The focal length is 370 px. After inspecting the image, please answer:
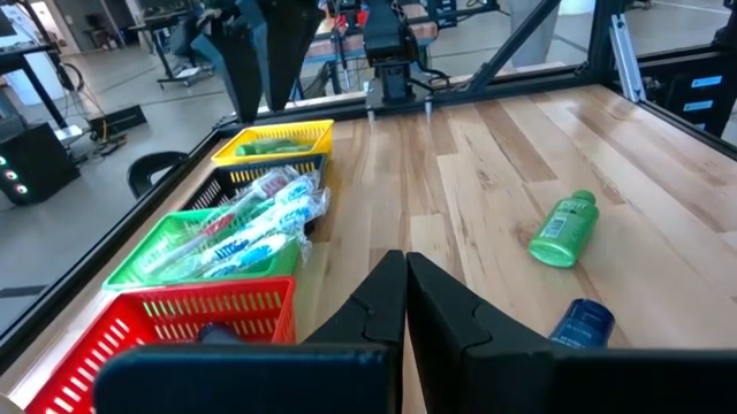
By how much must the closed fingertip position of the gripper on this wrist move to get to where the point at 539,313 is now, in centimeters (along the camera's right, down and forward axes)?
(11.8, 5.9, 17.2)

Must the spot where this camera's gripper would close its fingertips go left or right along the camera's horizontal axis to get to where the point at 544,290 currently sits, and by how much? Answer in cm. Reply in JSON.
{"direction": "right", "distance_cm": 13.0}

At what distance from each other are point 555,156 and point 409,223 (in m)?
0.22

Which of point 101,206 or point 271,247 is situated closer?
point 271,247

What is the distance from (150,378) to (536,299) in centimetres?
30.5

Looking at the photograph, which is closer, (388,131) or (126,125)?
(388,131)

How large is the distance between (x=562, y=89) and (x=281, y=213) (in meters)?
0.60

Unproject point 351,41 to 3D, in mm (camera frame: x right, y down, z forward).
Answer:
(-90, -799, 1762)

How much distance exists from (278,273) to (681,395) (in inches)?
10.92

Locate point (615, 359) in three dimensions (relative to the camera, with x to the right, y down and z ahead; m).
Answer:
(0.023, 0.014, 0.034)

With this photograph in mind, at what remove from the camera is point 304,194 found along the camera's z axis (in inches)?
13.84

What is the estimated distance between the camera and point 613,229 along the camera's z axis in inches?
13.62

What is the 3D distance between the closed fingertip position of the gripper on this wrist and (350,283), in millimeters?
242

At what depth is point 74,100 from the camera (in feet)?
12.76

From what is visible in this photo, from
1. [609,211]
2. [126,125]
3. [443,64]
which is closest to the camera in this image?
[609,211]

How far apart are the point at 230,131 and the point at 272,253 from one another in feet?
1.73

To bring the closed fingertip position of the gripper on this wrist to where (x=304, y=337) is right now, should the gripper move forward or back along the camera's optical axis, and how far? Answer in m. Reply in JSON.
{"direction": "forward", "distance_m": 0.193}

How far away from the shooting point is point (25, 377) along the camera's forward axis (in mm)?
315

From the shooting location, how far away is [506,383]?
1.79 inches

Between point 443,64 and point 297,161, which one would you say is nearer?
point 297,161

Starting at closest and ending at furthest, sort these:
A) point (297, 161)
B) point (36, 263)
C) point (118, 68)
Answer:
point (297, 161), point (36, 263), point (118, 68)

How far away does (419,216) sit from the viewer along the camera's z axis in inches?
16.42

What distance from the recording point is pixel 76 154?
3547 millimetres

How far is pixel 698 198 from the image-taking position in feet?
1.19

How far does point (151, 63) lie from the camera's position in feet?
17.58

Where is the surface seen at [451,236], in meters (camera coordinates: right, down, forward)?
(0.082, 0.026, 0.378)

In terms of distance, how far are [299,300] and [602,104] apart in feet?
1.86
